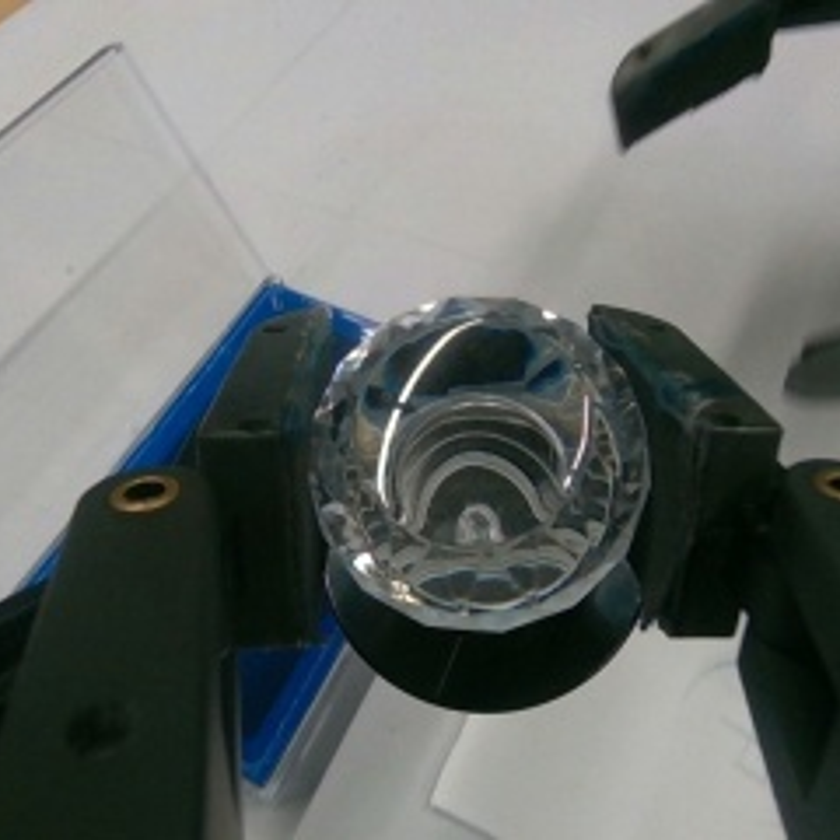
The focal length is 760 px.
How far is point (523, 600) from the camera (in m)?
0.082
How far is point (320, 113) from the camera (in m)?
0.330
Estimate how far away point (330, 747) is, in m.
0.192
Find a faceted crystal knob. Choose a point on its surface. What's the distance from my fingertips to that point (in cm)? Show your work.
Where the fingertips would meet: pixel (454, 388), depth ≈ 10.8 cm
Faceted crystal knob: pixel (477, 435), depth ≈ 9.2 cm
Forward = object depth - fingertip depth = 9.2 - 10.8 = -1.6 cm
Right of the fingertips ≈ 0.2 cm
Down from the fingertips ≈ 0.6 cm
Straight-line distance = √(forward² + right² + down²) = √((-1.6)² + 0.2² + 0.6²) = 1.7 cm
